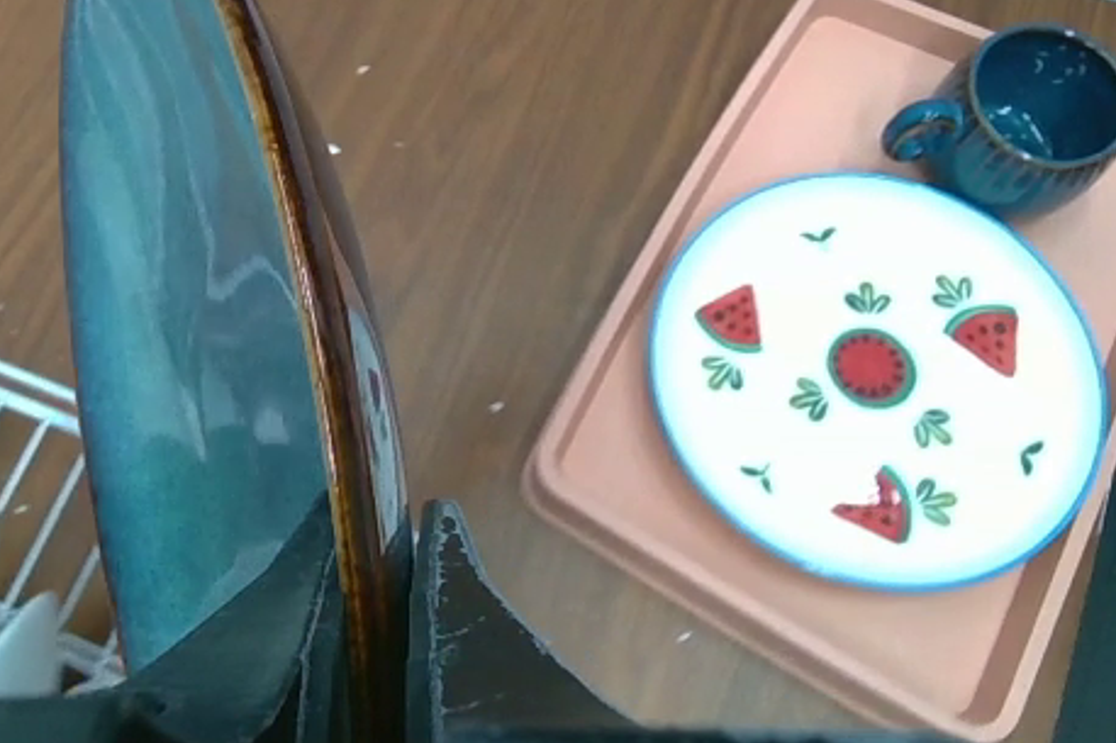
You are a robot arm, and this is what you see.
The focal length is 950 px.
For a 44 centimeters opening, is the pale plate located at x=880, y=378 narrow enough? yep
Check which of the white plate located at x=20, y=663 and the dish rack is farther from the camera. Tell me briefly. The dish rack.
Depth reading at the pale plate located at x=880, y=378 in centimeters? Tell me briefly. Around 44.9 centimeters.
